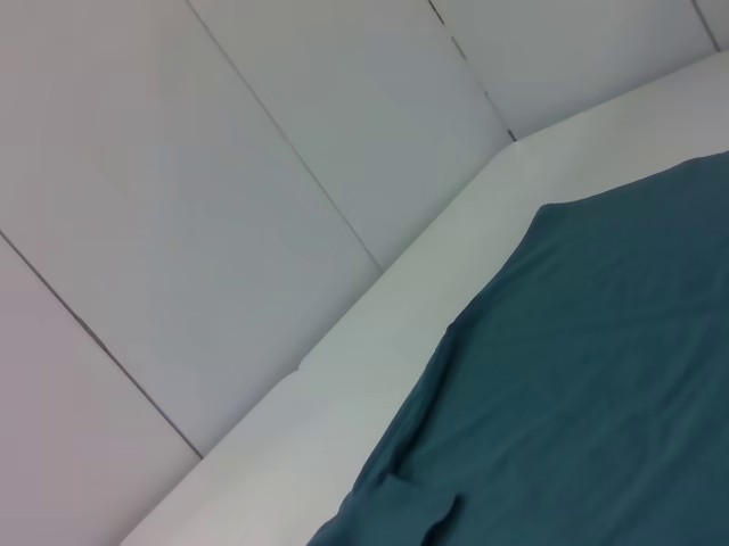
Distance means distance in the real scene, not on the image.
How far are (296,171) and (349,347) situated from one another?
0.294m

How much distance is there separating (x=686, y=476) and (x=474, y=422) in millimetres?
186

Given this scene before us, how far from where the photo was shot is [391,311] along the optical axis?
877 mm

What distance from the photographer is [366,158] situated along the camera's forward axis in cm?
107.7

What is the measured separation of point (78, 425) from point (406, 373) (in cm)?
40.3

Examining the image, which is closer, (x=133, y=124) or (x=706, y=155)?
(x=706, y=155)

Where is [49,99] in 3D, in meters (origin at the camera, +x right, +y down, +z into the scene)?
(-0.380, -0.209, 0.825)

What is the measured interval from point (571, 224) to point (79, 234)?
569 mm

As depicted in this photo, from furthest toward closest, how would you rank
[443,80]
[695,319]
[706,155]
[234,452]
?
[443,80], [234,452], [706,155], [695,319]

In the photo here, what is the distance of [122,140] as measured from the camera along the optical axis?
0.869 m

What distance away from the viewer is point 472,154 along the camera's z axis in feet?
3.931

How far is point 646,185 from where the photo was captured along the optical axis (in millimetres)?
692

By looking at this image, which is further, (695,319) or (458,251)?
(458,251)

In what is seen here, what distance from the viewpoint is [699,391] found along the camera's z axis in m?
0.401

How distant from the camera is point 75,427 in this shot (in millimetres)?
810

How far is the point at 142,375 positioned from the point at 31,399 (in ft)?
0.409

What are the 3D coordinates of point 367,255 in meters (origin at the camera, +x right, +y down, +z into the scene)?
(-0.006, -0.032, 1.064)

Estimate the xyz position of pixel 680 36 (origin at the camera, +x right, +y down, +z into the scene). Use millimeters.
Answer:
(414, -320, 932)

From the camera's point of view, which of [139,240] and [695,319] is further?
[139,240]

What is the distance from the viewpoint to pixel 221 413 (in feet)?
2.967

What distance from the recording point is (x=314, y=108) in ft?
3.386

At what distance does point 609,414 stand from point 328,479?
0.268m

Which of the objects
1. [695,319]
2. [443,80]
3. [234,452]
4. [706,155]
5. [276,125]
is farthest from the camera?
[443,80]
